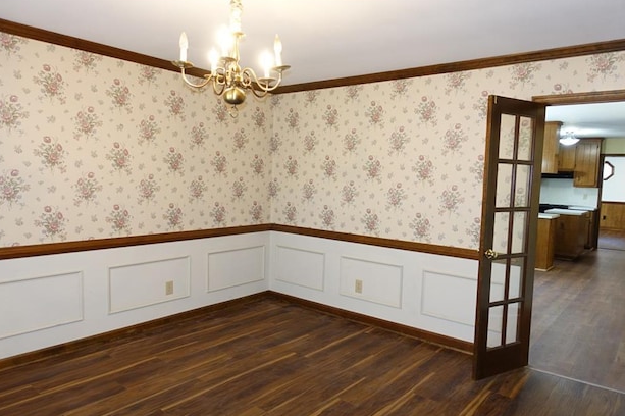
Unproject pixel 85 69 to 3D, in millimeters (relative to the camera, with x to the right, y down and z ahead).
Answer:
(-1793, -1090, 3448)

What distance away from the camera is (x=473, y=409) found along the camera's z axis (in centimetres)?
278

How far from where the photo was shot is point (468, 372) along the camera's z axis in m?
3.30

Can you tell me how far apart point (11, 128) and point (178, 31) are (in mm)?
1372

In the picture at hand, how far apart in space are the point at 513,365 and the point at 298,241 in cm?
250

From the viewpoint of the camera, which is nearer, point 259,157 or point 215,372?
point 215,372

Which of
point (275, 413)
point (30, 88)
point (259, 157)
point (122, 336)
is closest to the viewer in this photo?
point (275, 413)

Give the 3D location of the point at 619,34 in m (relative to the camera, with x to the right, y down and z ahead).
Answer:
(2.01, -1.14, 2.84)

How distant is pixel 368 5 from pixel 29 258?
294cm

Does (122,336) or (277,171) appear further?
(277,171)

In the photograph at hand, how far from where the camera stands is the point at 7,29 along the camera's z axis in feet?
9.86

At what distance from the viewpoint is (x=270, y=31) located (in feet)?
9.87

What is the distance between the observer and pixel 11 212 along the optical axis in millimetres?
3126

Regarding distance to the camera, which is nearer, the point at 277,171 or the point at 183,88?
the point at 183,88

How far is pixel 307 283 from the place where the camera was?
4883 mm

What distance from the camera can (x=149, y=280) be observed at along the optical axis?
398 centimetres

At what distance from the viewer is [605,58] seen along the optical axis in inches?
121

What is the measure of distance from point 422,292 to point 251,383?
1.79 meters

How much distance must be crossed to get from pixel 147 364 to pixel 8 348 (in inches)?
38.1

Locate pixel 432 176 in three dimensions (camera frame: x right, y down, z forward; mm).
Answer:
(1082, -280, 3905)

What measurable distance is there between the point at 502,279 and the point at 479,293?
0.30 metres

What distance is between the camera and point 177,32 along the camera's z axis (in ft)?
10.1

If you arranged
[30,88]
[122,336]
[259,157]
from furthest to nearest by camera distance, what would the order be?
[259,157]
[122,336]
[30,88]
